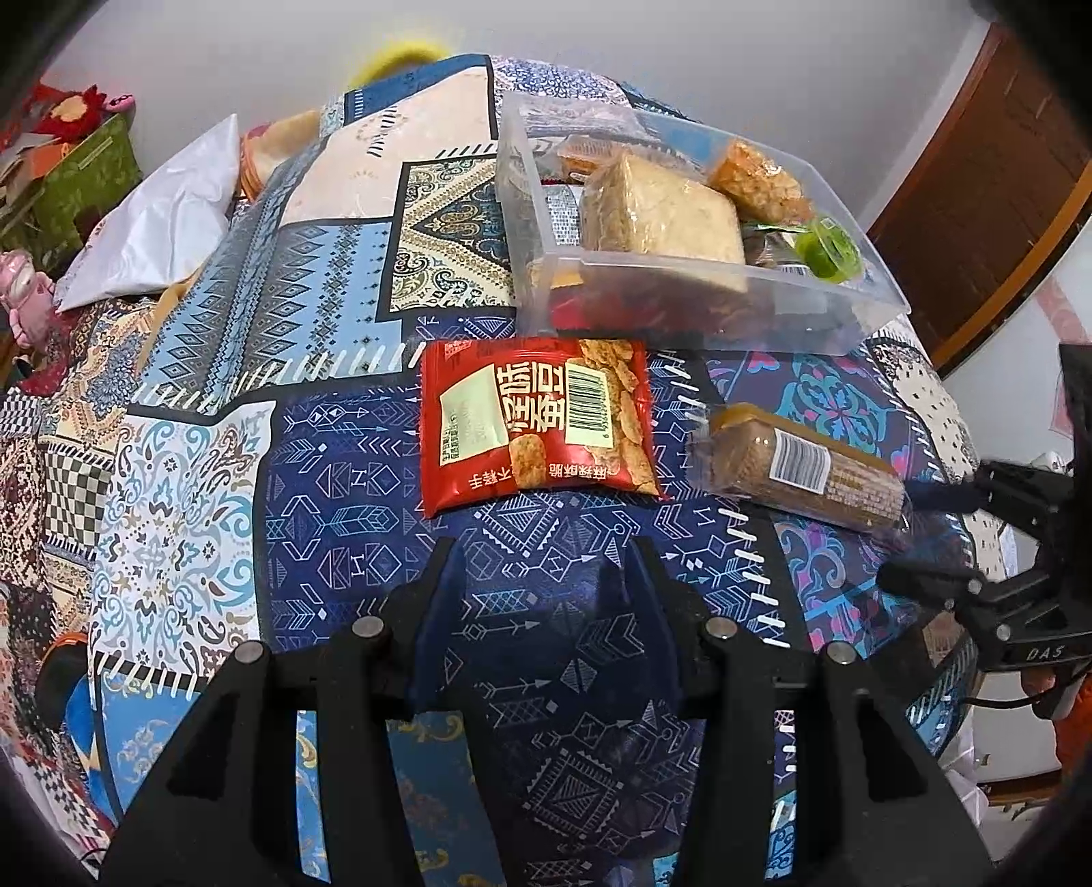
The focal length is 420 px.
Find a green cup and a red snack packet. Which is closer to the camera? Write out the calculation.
Green cup: pixel (830, 250), depth ≈ 20.5 cm
Red snack packet: pixel (536, 424), depth ≈ 15.1 cm
Depths: 15.1 < 20.5
Answer: red snack packet
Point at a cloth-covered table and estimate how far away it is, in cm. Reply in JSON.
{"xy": [328, 478], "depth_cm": 15.3}
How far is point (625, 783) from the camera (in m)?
0.104
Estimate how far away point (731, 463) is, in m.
0.156
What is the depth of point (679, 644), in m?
0.072
